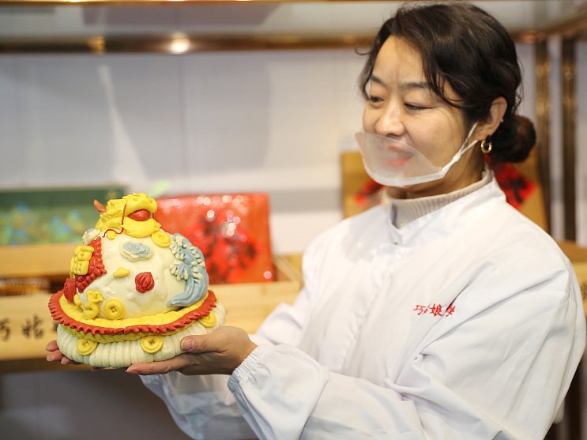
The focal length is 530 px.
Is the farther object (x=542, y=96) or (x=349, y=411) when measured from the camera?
(x=542, y=96)

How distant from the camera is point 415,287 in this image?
0.99 m

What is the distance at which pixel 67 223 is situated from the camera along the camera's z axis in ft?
5.55

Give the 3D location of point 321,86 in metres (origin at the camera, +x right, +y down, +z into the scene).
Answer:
(0.10, -0.46, 1.85)

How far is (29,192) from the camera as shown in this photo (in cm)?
168

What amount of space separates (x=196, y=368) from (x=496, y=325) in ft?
1.55

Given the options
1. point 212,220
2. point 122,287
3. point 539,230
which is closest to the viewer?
point 122,287

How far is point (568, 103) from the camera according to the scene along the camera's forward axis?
1.91 m

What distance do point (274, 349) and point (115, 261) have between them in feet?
0.95

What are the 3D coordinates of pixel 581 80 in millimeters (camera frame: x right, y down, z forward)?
(1040, -504, 1936)

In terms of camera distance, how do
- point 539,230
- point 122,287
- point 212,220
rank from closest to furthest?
point 122,287
point 539,230
point 212,220

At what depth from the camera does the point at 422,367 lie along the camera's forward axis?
844mm

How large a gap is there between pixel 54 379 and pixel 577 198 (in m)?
1.98

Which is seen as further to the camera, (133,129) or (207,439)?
(133,129)

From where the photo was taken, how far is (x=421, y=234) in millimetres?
1064

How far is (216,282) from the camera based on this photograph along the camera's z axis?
161cm

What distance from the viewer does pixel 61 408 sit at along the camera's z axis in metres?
1.84

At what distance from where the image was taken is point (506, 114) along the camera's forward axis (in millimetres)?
1098

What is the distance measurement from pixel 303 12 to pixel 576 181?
1.19 meters

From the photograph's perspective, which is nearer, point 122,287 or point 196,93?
point 122,287

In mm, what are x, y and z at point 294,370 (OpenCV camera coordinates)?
(1, 237, 846)

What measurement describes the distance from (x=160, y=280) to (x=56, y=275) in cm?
94

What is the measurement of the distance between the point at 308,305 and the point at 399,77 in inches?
20.9
